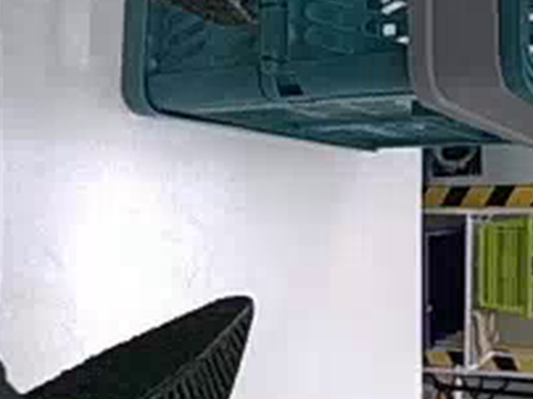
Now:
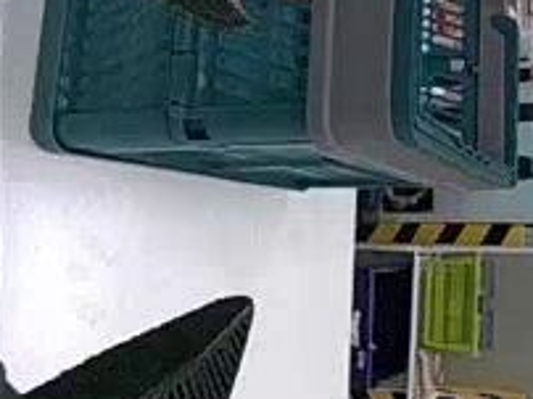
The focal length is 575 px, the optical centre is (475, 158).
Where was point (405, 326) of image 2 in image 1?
[459, 288]
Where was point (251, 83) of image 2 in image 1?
[343, 34]
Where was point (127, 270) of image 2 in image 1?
[217, 235]
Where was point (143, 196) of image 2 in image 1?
[227, 160]
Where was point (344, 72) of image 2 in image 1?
[447, 17]
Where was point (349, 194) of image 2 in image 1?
[416, 155]
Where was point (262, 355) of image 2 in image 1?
[343, 317]
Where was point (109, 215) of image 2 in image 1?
[197, 179]
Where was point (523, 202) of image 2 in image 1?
out of view
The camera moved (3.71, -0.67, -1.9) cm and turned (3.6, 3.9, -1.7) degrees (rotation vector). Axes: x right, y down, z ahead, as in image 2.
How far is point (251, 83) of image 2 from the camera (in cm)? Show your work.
In image 1: (343, 34)
Lens distortion: small
Corrected for the turn = (343, 34) rotated by (-3.6, -3.9, 1.7) degrees = (306, 65)
Shift in x = 306 - 251 = 55 px
Pixels from centre = 306 - 475 = -169 px
Depth = (focal length * move right - pixels from centre * move ahead) / shift = (575 * 3.71 - (-169) * (-1.9)) / 55 = (2133.25 - 321.1) / 55 = 1812.15 / 55 = 32.9 cm
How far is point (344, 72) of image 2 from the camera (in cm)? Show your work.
In image 1: (447, 17)
Lens distortion: small
Corrected for the turn = (447, 17) rotated by (-3.6, -3.9, 1.7) degrees = (412, 53)
Shift in x = 412 - 344 = 68 px
Pixels from centre = 412 - 475 = -63 px
Depth = (focal length * move right - pixels from centre * move ahead) / shift = (575 * 3.71 - (-63) * (-1.9)) / 68 = (2133.25 - 119.7) / 68 = 2013.55 / 68 = 29.6 cm
